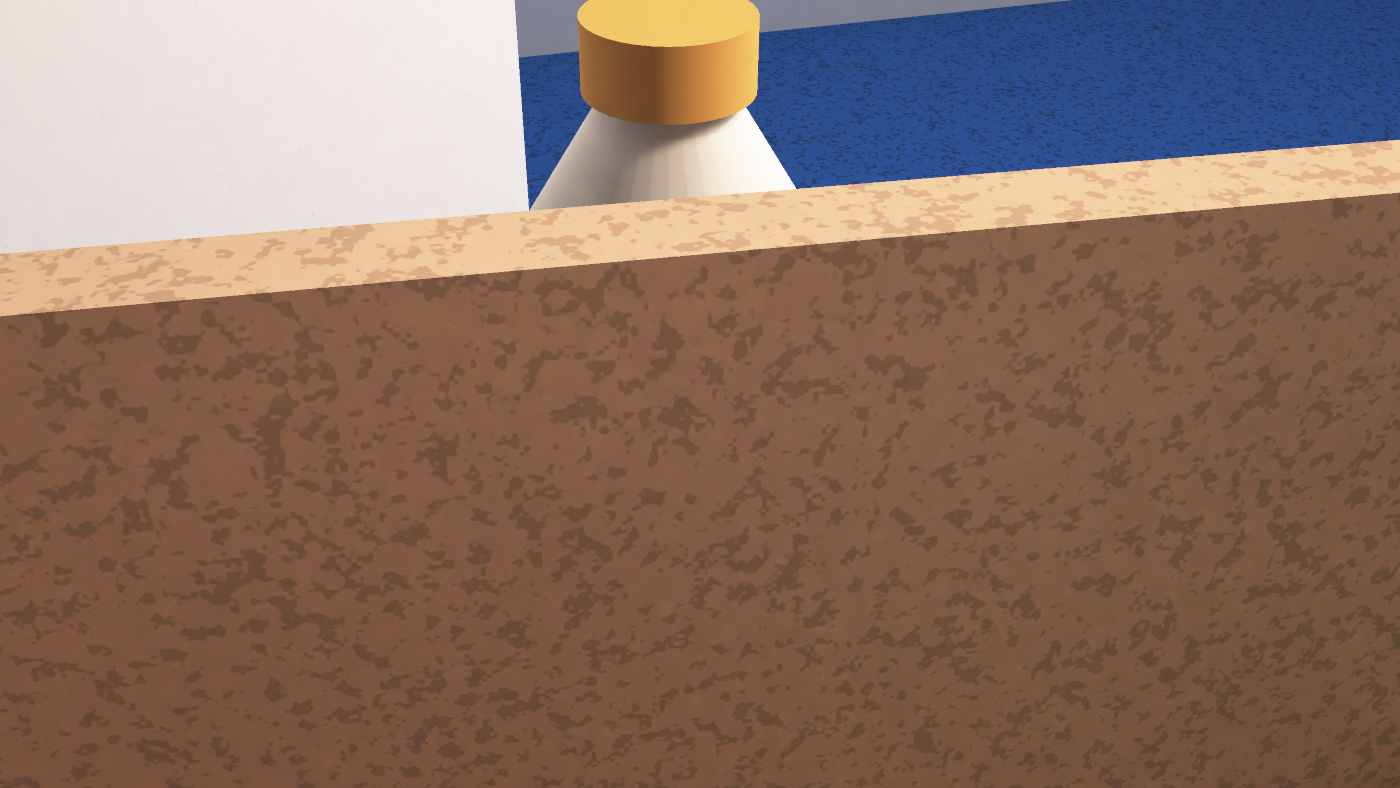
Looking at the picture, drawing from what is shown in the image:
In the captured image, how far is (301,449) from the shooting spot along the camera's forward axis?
0.135 metres

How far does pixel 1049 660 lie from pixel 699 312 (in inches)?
2.83

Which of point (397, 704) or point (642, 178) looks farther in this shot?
point (642, 178)

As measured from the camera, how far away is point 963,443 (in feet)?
0.495

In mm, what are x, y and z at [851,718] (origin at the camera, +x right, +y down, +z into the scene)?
(19, 40, 173)

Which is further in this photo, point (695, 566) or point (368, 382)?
point (695, 566)

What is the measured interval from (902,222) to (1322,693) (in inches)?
3.98

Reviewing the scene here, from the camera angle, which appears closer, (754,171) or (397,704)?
(397,704)

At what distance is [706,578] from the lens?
15.5 cm

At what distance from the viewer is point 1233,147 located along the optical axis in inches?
92.98

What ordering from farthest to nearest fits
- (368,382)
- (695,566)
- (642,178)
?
(642,178) → (695,566) → (368,382)

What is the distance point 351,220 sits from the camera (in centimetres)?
48.3

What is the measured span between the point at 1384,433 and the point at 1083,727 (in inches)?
2.10

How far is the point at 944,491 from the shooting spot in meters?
0.154

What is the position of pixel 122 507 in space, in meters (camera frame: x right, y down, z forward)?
(-0.056, 0.011, 0.135)

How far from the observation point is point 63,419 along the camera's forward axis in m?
0.128

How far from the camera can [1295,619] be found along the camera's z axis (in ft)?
0.587

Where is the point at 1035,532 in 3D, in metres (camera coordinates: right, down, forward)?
(0.039, 0.016, 0.161)

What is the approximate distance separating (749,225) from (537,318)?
23 mm

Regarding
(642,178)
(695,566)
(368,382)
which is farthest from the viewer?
(642,178)

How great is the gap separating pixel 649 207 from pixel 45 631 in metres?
0.075

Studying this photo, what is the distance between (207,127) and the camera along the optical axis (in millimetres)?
431

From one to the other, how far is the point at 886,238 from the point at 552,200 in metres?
0.115
